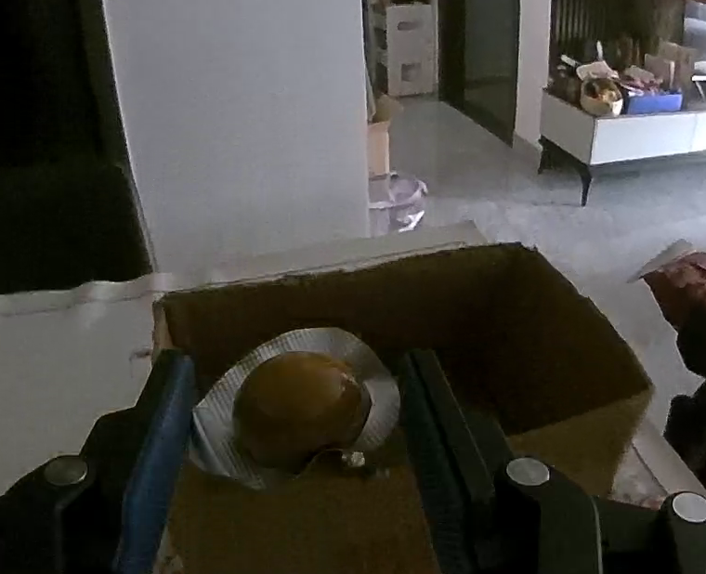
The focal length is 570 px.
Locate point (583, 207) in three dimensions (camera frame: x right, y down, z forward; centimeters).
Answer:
(97.2, -30.9, 224.5)

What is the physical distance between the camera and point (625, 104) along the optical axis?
2.04 meters

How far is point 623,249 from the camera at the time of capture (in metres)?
1.99

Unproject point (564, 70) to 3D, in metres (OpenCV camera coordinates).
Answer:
(0.926, -0.897, 2.205)

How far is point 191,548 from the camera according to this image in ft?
0.73

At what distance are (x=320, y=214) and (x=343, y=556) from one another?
1.31 meters

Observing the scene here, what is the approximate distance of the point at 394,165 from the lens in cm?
262.0

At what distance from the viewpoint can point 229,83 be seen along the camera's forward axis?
1.25 m

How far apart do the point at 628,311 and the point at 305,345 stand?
1808 millimetres

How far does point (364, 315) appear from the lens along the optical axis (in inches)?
13.88

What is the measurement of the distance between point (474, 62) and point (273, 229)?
7.120 ft

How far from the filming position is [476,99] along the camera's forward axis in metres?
3.18

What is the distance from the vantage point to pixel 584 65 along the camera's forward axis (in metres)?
2.10

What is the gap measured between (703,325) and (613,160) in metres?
2.31

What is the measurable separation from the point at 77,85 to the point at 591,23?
2131 millimetres

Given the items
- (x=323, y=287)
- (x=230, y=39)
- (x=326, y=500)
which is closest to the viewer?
(x=326, y=500)

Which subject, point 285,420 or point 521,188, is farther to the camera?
point 521,188

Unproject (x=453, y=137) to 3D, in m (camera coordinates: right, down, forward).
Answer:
(0.543, -0.776, 2.924)

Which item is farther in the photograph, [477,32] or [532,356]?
[477,32]

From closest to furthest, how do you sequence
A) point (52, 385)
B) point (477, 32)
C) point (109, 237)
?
point (52, 385) → point (109, 237) → point (477, 32)

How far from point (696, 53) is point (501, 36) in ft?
3.47

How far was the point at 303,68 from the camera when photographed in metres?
1.28

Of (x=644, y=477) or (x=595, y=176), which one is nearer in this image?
(x=644, y=477)
